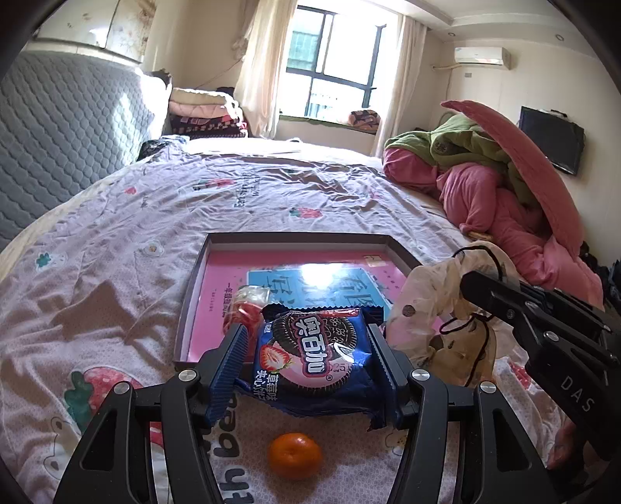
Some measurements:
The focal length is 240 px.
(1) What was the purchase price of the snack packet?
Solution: The purchase price cannot be determined from the photo.
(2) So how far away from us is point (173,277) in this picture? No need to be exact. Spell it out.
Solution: twenty-seven centimetres
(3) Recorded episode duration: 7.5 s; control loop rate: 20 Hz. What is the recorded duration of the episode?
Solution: The recorded duration of the episode is 7.5 s.
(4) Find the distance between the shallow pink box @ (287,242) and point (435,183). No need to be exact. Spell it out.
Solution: seventy-seven centimetres
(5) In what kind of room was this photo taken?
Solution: The photo was taken in a bedroom.
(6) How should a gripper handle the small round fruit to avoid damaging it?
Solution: It should close slowly around the fruit and apply only light, even pressure so that the skin is not bruised.
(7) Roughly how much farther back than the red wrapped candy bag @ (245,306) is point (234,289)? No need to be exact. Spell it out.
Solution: nine centimetres
